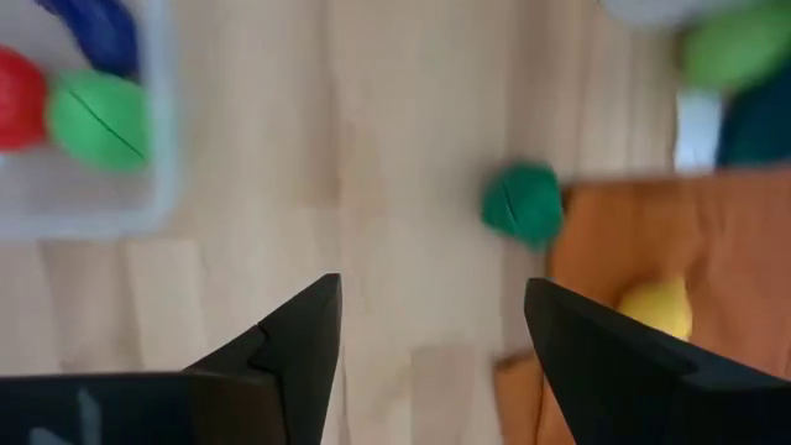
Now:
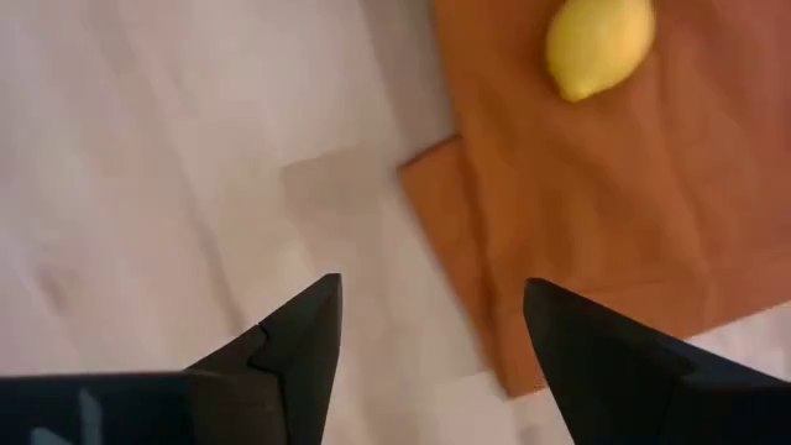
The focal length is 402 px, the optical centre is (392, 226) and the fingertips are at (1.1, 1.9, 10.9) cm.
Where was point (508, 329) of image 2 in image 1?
out of view
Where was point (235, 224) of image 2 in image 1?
[367, 378]
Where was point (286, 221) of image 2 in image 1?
[404, 383]
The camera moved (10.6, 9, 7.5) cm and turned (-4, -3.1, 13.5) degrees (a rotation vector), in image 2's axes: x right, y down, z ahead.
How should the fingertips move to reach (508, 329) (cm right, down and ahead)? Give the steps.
In image 1: out of view, so can't triangulate
Estimated depth ≈ 23.7 cm
Right of the camera = (x - centre x) · depth / focal length = (508 - 392) · 23.7 / 402 = 6.8 cm
Down from the camera = (y - centre y) · depth / focal length = (329 - 226) · 23.7 / 402 = 6.1 cm
From the fingertips = (right, down, depth) - fingertips = (6.8, 6.1, 23.7) - (1.1, 1.9, 10.9) = (5.7, 4.2, 12.8) cm
If I closed now, would that point be between the fingertips? no
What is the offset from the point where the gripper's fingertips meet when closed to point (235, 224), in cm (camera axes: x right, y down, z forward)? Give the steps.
In image 1: (367, 378)
Lens distortion: small
With the camera's turn undone = (367, 378) rotated by (4, 3.1, -13.5) degrees = (421, 346)
Disparity in x = 421 - 235 = 186 px
Pixels from centre = 421 - 392 = 29 px
Depth = (focal length · move right - pixels from centre · move ahead) / disparity = (402 · 10.6 - 29 · 7.5) / 186 = (4261.2 - 217.5) / 186 = 4043.7 / 186 = 21.7 cm
Right of the camera = (x - centre x) · depth / focal length = (235 - 392) · 21.7 / 402 = -8.5 cm
Down from the camera = (y - centre y) · depth / focal length = (224 - 226) · 21.7 / 402 = -0.1 cm
From the fingertips = (right, down, depth) - fingertips = (-8.5, -0.1, 21.7) - (1.1, 1.9, 10.9) = (-9.6, -2.0, 10.8) cm
If I closed now, would that point be between the fingertips? no
